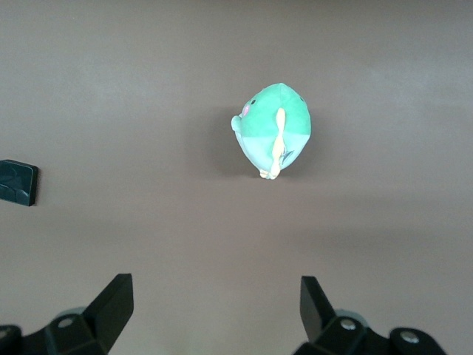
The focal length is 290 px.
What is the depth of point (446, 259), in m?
0.602
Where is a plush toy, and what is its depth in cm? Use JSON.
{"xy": [271, 129], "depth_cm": 38.7}
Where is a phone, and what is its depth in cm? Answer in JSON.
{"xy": [17, 182], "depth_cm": 58.0}
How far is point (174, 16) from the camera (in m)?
0.533
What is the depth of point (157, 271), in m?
0.622
